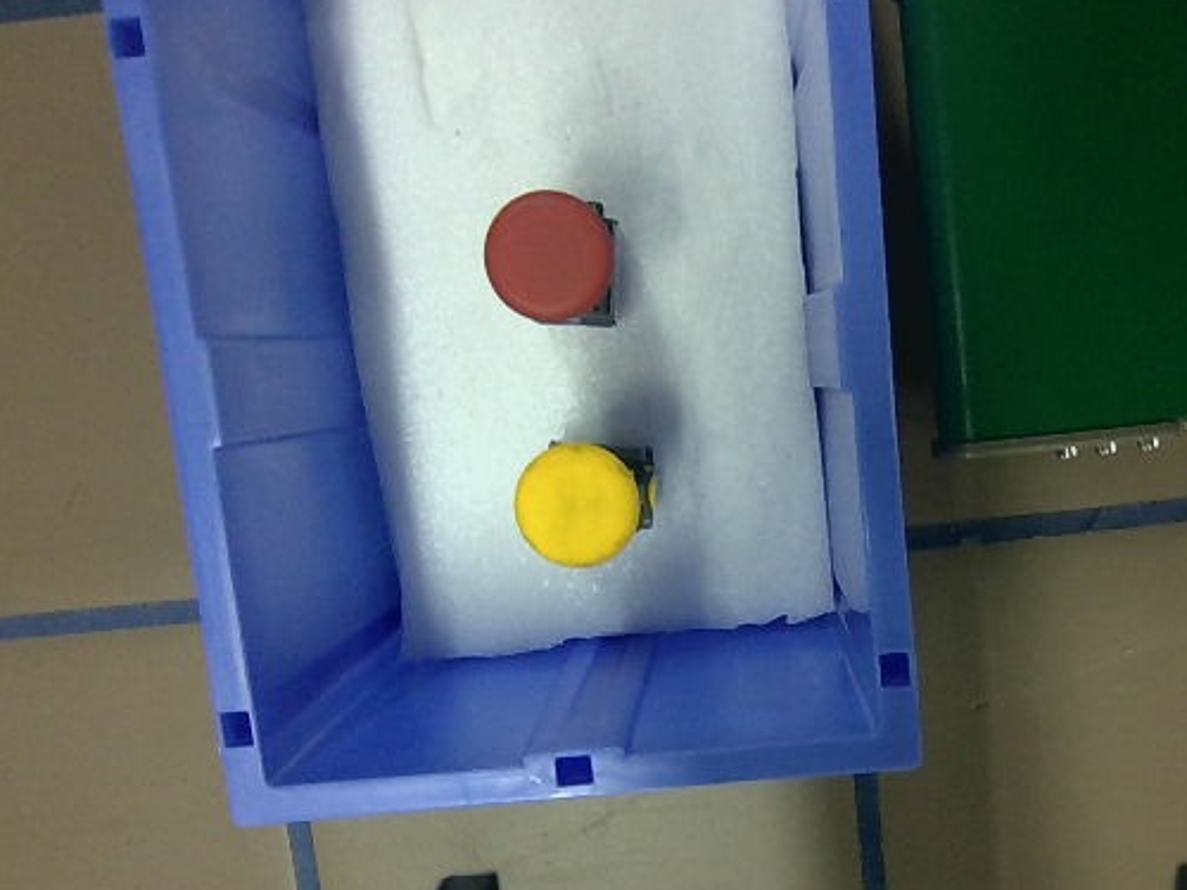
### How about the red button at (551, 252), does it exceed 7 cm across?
Nope.

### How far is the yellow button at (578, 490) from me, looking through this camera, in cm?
Roughly 33.7 cm.

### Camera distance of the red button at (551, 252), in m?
Roughly 0.329 m.

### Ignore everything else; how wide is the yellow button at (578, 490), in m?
Roughly 0.038 m.

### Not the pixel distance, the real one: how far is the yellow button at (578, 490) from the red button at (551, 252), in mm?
Roughly 72 mm.

